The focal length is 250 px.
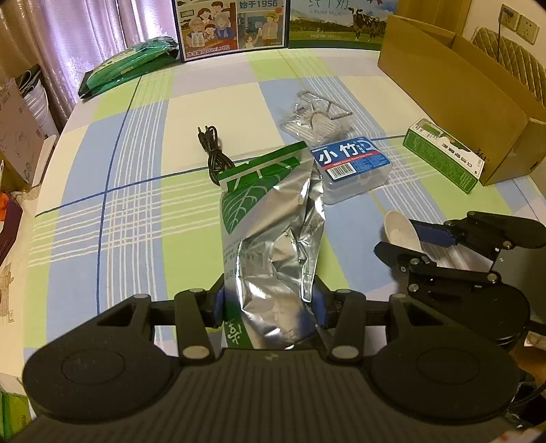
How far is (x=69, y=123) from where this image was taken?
323 millimetres

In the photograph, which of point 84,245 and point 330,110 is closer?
point 84,245

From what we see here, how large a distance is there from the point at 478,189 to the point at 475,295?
233 millimetres

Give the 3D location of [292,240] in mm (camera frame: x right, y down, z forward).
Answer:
(11, 12, 135)

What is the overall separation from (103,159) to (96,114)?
0.458ft

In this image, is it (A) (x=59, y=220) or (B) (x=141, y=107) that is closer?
(A) (x=59, y=220)

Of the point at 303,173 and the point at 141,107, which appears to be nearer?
the point at 303,173

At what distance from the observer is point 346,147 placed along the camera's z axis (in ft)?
0.809

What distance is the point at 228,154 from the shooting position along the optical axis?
0.276 m

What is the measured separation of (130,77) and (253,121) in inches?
12.01

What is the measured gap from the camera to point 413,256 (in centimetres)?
17.0

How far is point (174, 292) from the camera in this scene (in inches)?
7.54

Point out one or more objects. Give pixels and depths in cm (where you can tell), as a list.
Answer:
- coiled black cable (213, 150)
- blue label (351, 167): 23.0 cm
- pale spoon (401, 232): 20.6 cm

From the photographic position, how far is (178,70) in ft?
1.306

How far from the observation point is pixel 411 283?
153mm

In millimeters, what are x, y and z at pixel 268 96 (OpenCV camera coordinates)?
(-5, -176, 342)

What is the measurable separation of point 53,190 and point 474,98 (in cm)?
58.0

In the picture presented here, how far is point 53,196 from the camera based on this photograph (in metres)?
0.242
